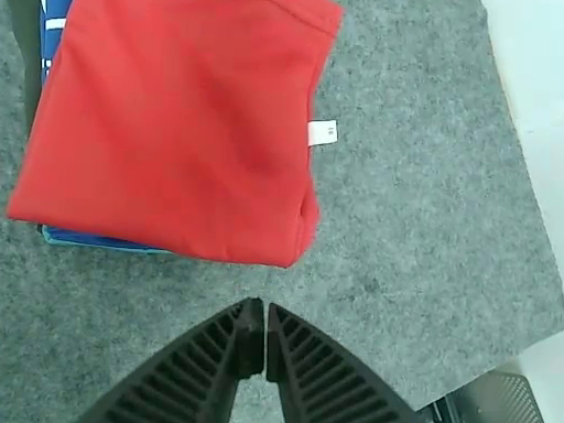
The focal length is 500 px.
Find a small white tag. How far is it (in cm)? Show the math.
Pixel: (322, 132)
Opposite edges: (307, 134), (337, 132)
Span in pixels = sqrt((337 - 307)^2 + (134 - 132)^2) = 30 px
Real span ≈ 1.6 cm
Distance = focal length * real span / span in pixels = 500 * 1.6 / 30 = 26.7 cm
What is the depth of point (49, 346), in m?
0.278
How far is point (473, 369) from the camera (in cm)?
41.3
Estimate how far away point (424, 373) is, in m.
0.392
